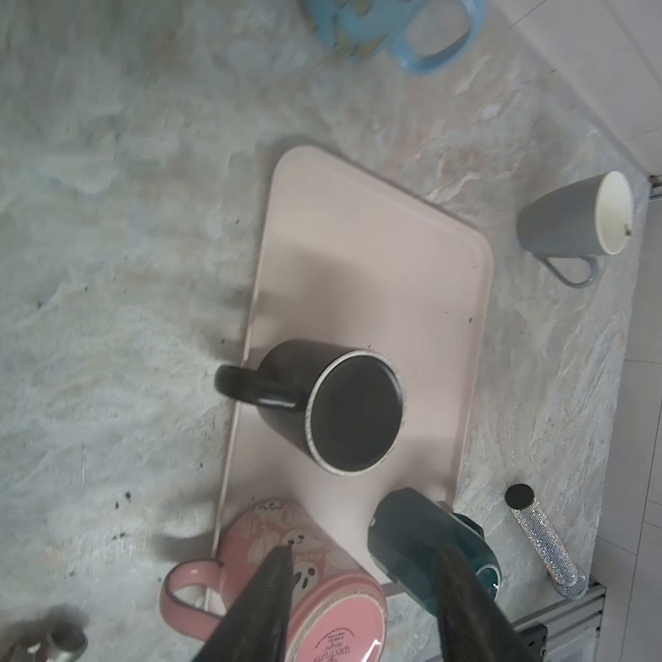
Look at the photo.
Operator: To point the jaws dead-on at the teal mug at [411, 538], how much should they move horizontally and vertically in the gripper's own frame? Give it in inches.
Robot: 1.8 in to the right, then 8.2 in down
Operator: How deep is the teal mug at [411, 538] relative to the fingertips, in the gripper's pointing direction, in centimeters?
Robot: roughly 17.1 cm
